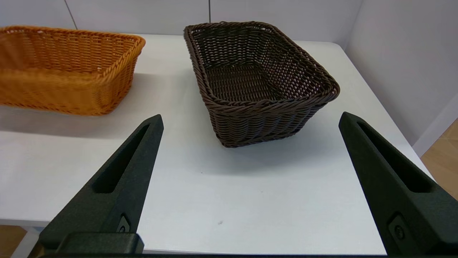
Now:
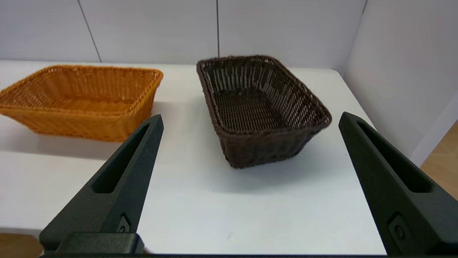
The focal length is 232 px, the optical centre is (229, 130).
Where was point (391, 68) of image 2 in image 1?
[402, 39]
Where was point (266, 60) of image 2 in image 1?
[263, 27]
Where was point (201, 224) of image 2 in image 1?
[187, 210]
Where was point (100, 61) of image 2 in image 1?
[76, 29]
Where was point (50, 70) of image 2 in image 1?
[9, 31]
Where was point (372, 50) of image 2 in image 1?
[380, 20]
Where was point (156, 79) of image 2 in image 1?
[136, 45]
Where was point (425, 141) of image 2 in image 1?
[440, 118]
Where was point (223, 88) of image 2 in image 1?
[214, 58]
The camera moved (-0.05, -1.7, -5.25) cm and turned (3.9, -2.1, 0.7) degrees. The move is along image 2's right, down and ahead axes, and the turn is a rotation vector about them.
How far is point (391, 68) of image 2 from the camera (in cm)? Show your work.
Match in image 1: (402, 39)
Lens distortion: small
Without the rotation = (402, 39) rotated by (-3.9, 2.1, -0.7) degrees = (410, 52)
Shift in x = 410 - 391 = 19 px
Pixels from centre = 410 - 229 = 181 px
Depth = (focal length · move right - pixels from centre · move ahead) / shift = (232 · (-0.05) - 181 · (-5.25)) / 19 = (-11.6 - (-950.25)) / 19 = 938.65 / 19 = 49.4 cm
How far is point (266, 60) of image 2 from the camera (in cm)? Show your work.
Match in image 1: (263, 27)
Lens distortion: small
Without the rotation = (263, 27) rotated by (-3.9, 2.1, -0.7) degrees = (270, 44)
Shift in y = 44 - 60 = -16 px
Pixels from centre = 44 - 130 = -86 px
Depth = (focal length · move down - pixels from centre · move ahead) / shift = (232 · (-1.7) - (-86) · (-5.25)) / (-16) = (-394.4 - 451.5) / (-16) = -845.9 / (-16) = 52.9 cm
